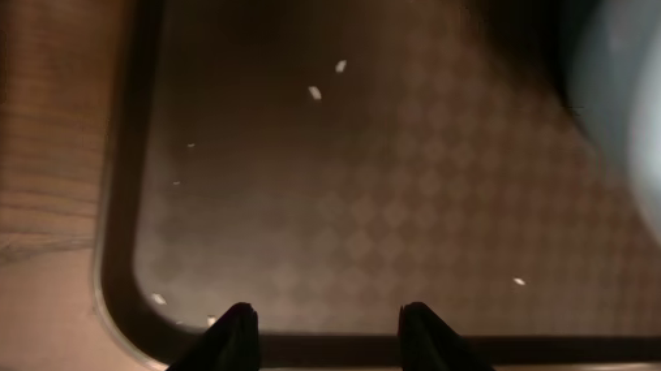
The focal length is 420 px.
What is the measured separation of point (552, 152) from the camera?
0.795 ft

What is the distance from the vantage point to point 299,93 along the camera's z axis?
0.195m

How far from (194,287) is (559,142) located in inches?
8.34

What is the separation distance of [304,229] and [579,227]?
0.170 m

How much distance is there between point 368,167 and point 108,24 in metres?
0.130

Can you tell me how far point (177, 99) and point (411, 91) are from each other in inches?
4.37

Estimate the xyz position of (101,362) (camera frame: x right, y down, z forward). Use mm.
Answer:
(-101, 78, 185)

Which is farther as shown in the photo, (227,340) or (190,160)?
(190,160)

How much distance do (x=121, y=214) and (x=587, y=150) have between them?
0.252 metres

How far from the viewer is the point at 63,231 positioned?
0.175 m

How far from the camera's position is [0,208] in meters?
0.167

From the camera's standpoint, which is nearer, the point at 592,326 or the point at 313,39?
the point at 313,39

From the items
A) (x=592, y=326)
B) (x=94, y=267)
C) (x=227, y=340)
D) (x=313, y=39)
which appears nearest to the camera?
(x=227, y=340)

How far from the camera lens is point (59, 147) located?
0.560 ft

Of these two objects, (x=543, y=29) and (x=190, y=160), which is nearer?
(x=190, y=160)

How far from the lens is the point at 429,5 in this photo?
0.210 metres

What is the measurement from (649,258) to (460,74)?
183mm

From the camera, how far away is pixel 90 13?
168mm

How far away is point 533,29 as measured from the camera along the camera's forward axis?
23.0 centimetres

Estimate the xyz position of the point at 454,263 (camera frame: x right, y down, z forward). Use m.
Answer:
(0.067, 0.042, 0.231)

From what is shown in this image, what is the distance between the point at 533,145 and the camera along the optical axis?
0.238 m

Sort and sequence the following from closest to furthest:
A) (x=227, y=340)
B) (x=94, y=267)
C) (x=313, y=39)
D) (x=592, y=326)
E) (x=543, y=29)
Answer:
1. (x=227, y=340)
2. (x=94, y=267)
3. (x=313, y=39)
4. (x=543, y=29)
5. (x=592, y=326)

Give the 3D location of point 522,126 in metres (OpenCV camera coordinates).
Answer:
(0.106, -0.033, 0.234)
